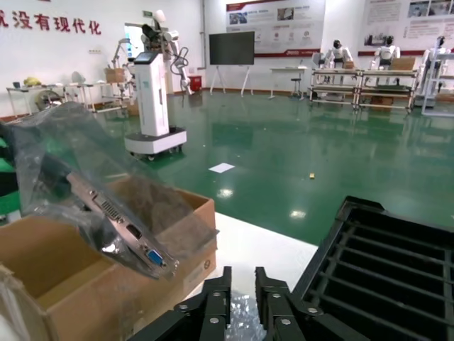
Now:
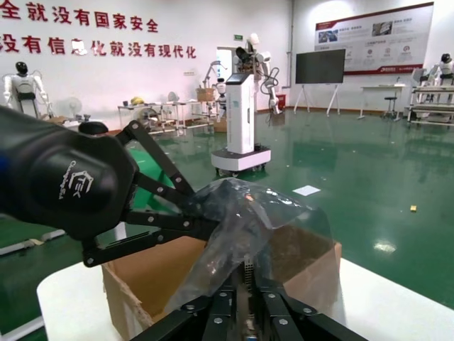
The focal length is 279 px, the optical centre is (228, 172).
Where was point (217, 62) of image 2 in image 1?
[126, 40]
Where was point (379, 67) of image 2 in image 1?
[285, 50]
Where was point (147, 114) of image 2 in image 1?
[47, 98]
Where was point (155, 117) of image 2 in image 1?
[58, 101]
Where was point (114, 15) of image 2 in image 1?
out of view
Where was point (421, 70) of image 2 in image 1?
[318, 54]
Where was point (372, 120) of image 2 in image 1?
[281, 100]
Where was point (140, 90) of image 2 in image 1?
[35, 69]
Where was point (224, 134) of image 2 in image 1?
[138, 117]
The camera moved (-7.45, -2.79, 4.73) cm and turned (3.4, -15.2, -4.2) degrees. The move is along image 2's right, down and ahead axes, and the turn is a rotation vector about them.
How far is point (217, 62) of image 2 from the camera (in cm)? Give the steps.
Match in image 1: (126, 40)
Lens distortion: small
Without the rotation = (126, 40) rotated by (-3.4, 15.2, 4.2) degrees = (214, 62)
Disparity in x = 214 - 217 = -3 px, too small to triangulate
Estimated depth ≈ 558.2 cm
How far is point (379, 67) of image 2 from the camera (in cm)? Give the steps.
Match in image 1: (285, 50)
Lens distortion: small
Without the rotation = (285, 50) rotated by (-3.4, 15.2, 4.2) degrees = (375, 66)
Disparity in x = 375 - 379 = -4 px, too small to triangulate
Estimated depth ≈ 541.8 cm
